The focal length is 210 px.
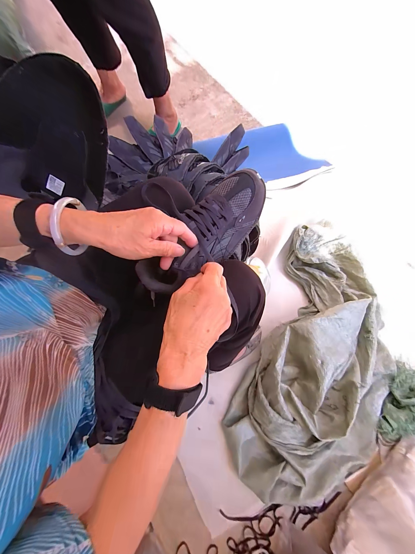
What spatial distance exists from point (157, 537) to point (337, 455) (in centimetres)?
59.1

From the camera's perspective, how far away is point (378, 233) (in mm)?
856

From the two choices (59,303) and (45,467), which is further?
(59,303)

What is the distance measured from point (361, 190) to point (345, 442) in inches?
35.77

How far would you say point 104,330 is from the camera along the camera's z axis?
13.23 inches

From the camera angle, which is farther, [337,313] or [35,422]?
[337,313]

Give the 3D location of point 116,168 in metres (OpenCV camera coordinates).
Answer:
(-0.291, -0.345, 0.655)

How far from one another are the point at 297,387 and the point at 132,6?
1.128 m

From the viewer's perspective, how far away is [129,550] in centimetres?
17.9

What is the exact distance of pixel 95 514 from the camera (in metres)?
0.187

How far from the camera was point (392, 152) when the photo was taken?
76.7cm

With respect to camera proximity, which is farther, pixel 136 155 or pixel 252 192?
pixel 136 155

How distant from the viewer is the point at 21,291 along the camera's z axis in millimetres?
277

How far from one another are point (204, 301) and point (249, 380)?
550 mm

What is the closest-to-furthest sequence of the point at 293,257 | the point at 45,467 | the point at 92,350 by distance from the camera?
1. the point at 45,467
2. the point at 92,350
3. the point at 293,257

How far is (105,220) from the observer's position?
0.235 m

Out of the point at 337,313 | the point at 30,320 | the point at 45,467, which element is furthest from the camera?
the point at 337,313

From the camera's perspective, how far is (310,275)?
2.394 ft

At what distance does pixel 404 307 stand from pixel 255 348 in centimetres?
64.3

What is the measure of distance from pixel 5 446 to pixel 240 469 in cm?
65.3

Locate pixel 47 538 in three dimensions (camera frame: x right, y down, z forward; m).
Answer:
(-0.134, 0.218, 0.172)

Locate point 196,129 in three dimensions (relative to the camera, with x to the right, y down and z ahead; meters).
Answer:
(-0.047, -0.654, 0.916)

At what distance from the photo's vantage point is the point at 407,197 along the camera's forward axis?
2.724 ft
